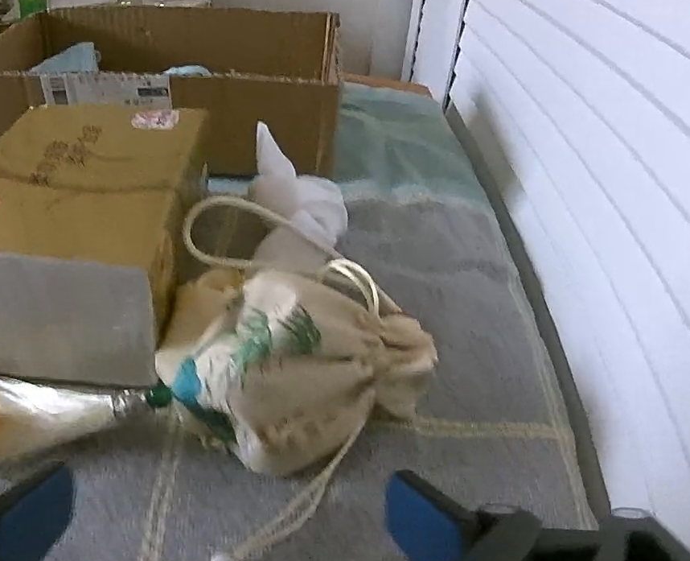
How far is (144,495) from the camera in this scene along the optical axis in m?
0.178

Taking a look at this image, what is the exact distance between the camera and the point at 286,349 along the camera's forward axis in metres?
0.174

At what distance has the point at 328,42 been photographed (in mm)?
405

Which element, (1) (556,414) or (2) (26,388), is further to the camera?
(1) (556,414)

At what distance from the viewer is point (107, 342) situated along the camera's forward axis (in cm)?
19.6

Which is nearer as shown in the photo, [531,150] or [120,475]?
[120,475]

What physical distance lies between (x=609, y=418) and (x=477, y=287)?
0.089 m

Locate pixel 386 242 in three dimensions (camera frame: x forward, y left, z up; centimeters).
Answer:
(29.5, -2.0, 1.9)

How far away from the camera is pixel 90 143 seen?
0.234m

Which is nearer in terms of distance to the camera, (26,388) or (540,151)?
(26,388)

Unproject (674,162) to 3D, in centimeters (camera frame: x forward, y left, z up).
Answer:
(20.1, -12.6, 4.6)

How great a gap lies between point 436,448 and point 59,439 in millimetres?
132

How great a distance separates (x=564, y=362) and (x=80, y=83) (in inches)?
11.37

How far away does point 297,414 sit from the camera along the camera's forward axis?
0.178 m

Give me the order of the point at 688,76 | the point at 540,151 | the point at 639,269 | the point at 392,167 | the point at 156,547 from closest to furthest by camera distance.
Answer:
the point at 156,547, the point at 688,76, the point at 639,269, the point at 540,151, the point at 392,167

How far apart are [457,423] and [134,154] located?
165 millimetres

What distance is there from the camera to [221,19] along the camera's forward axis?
1.319 feet

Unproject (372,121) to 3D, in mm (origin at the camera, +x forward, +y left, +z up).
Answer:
(432, -23, 116)

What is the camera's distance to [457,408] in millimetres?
227

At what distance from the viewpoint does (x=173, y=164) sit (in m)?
0.228

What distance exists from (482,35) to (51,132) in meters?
0.346

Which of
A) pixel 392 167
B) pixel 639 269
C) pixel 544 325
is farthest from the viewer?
pixel 392 167

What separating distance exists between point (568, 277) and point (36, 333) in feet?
0.786
